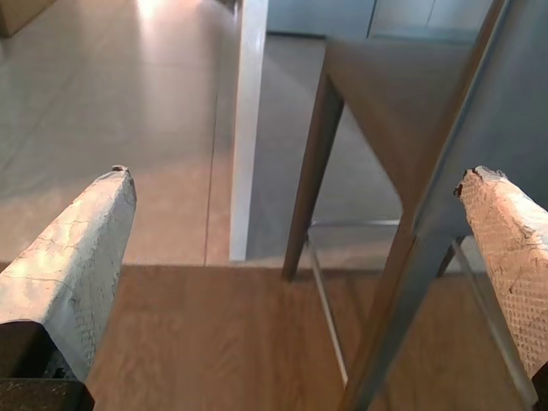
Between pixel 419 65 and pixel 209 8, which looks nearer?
pixel 419 65

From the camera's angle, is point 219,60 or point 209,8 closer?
point 219,60

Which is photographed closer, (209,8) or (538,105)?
(538,105)

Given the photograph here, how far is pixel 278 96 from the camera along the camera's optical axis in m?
1.743

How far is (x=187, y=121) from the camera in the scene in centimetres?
153.0

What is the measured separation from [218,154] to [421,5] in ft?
5.684

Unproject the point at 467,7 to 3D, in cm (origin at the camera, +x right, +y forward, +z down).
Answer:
(110.6, 244.1, -113.5)

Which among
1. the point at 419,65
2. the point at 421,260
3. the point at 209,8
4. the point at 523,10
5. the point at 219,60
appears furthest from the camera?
the point at 209,8

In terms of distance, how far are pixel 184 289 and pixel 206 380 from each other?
221mm

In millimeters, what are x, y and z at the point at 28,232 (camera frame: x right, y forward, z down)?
(-611, 1033, 68)

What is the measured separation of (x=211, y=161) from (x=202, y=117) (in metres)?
0.284

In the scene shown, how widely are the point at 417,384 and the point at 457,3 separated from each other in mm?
2307

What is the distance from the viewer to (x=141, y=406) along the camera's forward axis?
754 mm

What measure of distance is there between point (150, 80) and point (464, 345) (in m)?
1.490

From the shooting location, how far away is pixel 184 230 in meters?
1.102

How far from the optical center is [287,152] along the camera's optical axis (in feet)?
4.703

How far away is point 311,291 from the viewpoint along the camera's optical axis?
99.6 cm

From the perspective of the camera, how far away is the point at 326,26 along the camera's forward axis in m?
2.349

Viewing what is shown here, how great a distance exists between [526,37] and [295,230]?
670 millimetres

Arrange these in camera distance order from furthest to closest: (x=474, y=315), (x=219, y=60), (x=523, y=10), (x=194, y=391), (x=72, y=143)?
(x=219, y=60)
(x=72, y=143)
(x=474, y=315)
(x=194, y=391)
(x=523, y=10)

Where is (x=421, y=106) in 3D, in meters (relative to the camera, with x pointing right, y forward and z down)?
(0.168, 0.486, -0.113)

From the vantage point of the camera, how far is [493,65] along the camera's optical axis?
28.5cm

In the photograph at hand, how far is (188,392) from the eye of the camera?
785mm
